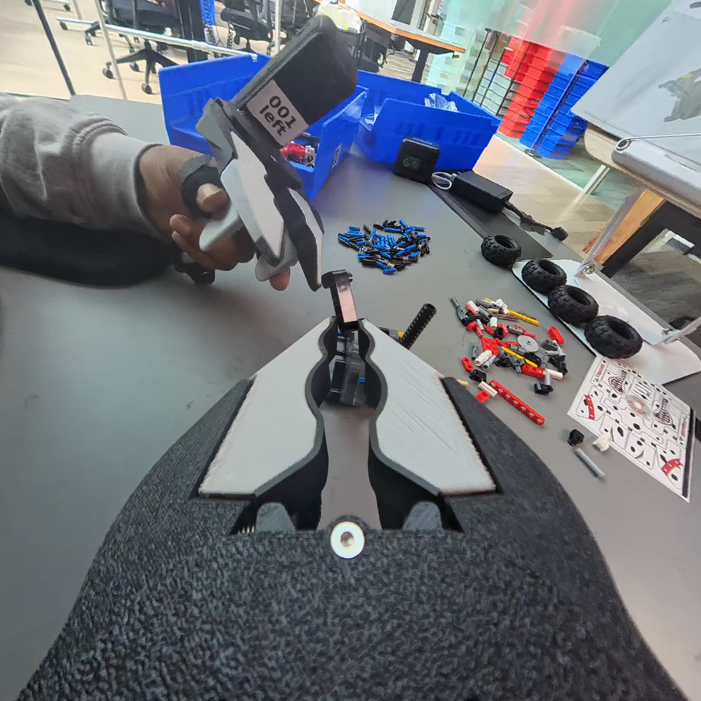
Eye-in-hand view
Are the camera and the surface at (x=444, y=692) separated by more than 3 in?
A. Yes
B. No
B. No
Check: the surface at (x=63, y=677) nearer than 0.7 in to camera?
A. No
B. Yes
A. No
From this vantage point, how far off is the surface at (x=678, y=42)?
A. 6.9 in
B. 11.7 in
B. 11.7 in
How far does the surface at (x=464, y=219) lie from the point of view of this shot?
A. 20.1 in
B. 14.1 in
A. 20.1 in
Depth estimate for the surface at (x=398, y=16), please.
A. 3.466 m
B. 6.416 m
A. 3.466 m
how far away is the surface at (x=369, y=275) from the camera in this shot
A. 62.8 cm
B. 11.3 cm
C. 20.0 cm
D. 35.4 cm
D. 35.4 cm
